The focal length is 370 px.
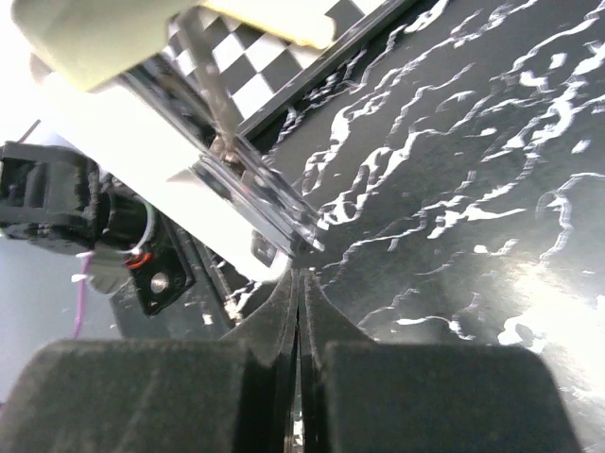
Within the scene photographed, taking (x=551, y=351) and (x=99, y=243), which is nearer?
(x=551, y=351)

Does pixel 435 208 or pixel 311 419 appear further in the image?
pixel 435 208

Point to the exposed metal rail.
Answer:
(255, 189)

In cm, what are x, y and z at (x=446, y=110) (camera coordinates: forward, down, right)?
(29.7, -9.6, 11.6)

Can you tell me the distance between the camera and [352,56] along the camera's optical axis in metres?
0.346

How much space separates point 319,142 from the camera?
0.344 metres

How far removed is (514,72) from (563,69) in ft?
0.103

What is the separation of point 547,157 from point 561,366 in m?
0.141

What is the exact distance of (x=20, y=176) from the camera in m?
0.289

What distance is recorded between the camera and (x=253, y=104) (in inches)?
14.19

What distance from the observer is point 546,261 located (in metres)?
0.246

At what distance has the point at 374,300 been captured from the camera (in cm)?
29.1

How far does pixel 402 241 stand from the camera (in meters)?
0.291

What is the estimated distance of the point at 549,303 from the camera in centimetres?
24.0

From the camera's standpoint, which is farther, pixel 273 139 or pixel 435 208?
pixel 273 139

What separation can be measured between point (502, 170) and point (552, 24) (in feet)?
0.391

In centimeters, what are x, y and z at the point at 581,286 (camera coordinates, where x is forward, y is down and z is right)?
(23.5, 3.6, 17.9)

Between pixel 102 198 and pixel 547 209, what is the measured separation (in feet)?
1.230
